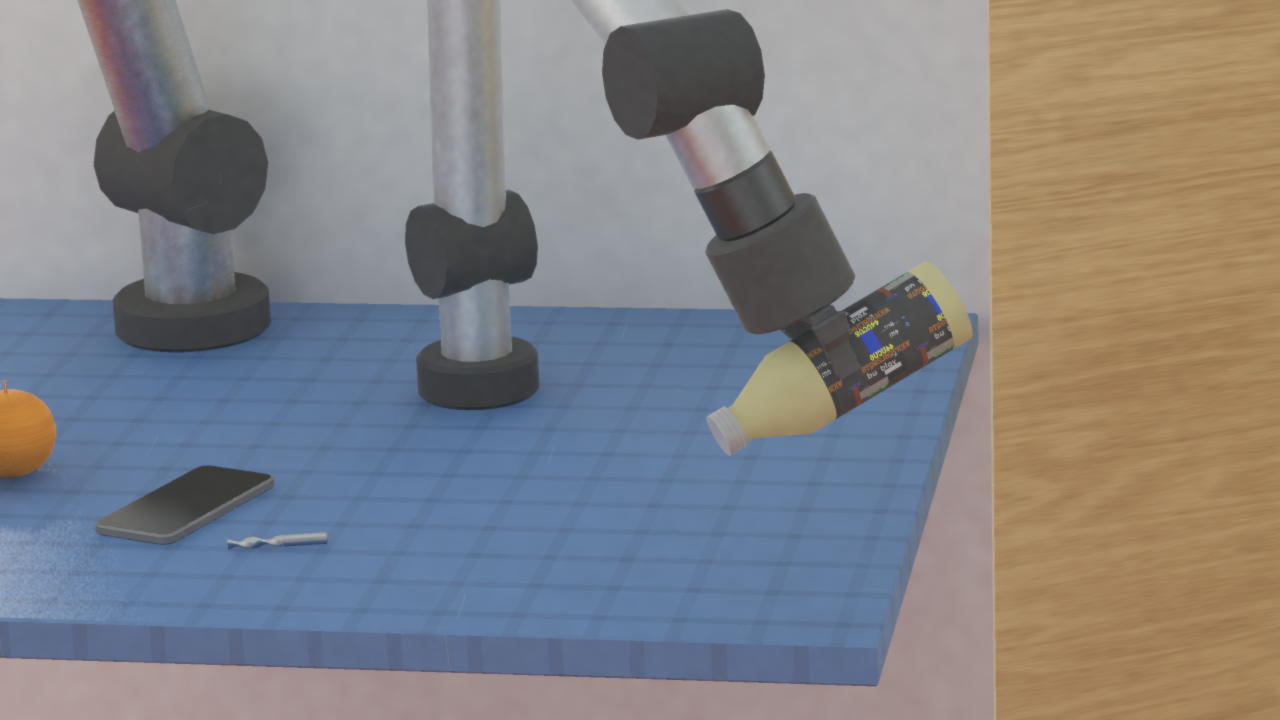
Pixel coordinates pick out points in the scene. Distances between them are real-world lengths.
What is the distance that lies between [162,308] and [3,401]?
1.088ft

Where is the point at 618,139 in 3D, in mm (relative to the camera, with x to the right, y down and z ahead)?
(-18, -185, 3188)

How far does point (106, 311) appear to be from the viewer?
3.28 m

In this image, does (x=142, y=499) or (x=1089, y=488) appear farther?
(x=1089, y=488)

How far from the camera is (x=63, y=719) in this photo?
11.313 ft

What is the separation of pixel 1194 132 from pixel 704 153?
3.079 ft

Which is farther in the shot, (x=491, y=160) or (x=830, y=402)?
(x=491, y=160)

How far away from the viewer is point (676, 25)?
2.45m

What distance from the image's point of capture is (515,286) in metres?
3.24

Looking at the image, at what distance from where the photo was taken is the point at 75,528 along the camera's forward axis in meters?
2.76

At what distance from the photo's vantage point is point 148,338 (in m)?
3.16

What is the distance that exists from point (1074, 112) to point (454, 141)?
1.973 ft

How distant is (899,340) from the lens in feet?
8.21

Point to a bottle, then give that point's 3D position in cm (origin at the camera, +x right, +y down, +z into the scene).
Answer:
[879,345], at (15.8, -1.0, 250.0)

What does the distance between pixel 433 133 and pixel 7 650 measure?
1.905ft

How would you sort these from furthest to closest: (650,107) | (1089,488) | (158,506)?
(1089,488)
(158,506)
(650,107)

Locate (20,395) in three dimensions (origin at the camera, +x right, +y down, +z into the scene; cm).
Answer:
(-46.7, 2.7, 285.7)

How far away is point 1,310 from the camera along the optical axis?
3295mm
